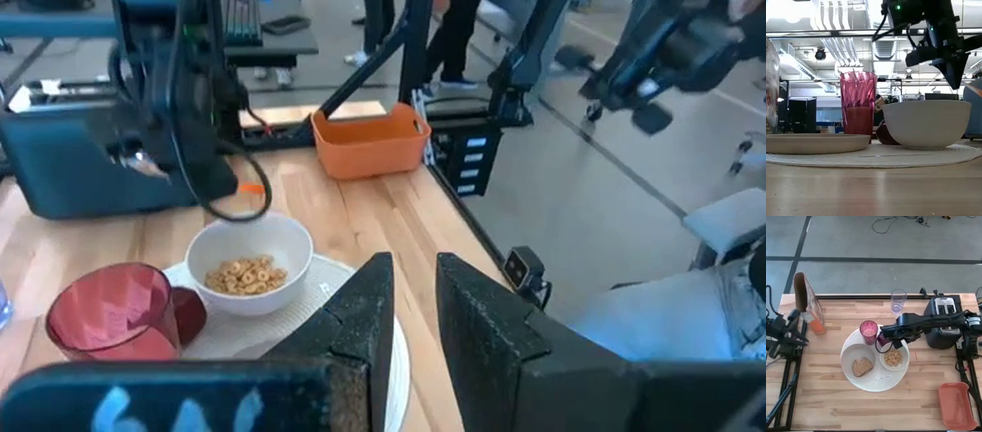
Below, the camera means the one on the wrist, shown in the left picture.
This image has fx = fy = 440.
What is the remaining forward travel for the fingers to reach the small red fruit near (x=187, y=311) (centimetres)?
Estimated 31.1 centimeters.
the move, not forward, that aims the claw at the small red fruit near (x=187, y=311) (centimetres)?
Move 22.1 centimeters left and 23.2 centimeters down to align with the small red fruit near (x=187, y=311).
